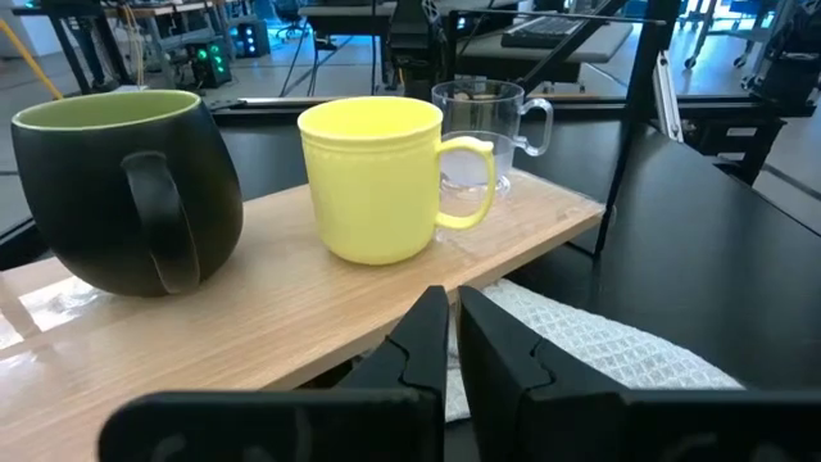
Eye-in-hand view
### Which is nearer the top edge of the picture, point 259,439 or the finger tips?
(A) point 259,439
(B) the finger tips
B

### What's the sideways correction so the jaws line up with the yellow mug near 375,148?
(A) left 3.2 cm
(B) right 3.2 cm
A

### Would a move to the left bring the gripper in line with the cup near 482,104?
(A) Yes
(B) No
B

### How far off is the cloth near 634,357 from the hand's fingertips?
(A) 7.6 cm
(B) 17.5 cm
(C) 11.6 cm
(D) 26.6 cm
B

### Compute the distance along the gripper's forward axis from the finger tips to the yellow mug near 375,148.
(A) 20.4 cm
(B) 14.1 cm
B

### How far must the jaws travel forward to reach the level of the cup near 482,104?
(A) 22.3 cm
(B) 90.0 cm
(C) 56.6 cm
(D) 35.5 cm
A

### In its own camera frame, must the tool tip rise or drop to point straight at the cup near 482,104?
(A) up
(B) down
A

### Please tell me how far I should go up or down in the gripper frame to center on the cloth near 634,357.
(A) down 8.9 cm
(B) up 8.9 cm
A

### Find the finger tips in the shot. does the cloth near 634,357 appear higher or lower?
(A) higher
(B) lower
B

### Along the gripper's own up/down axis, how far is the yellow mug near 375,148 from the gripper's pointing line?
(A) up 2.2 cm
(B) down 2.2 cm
A

